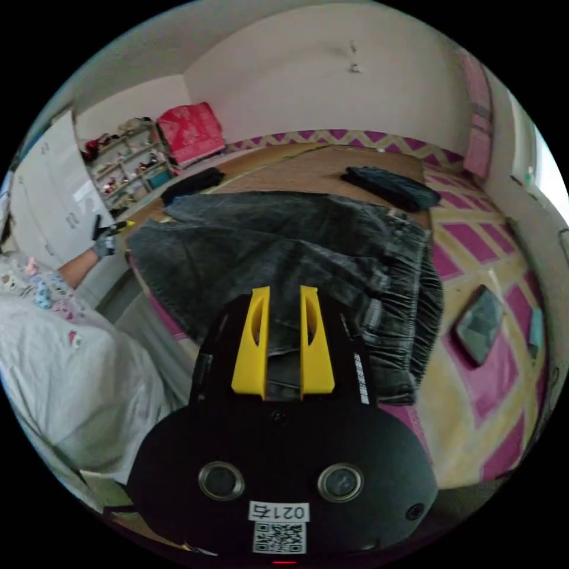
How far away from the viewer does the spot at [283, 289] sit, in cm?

31.1

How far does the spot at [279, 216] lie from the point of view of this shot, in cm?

47.6

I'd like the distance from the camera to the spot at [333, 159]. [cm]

95.7

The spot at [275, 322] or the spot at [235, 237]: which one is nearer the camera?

spot at [275, 322]

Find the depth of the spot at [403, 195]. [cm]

43.4

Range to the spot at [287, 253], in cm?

36.2

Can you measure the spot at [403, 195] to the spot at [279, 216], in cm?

43.0

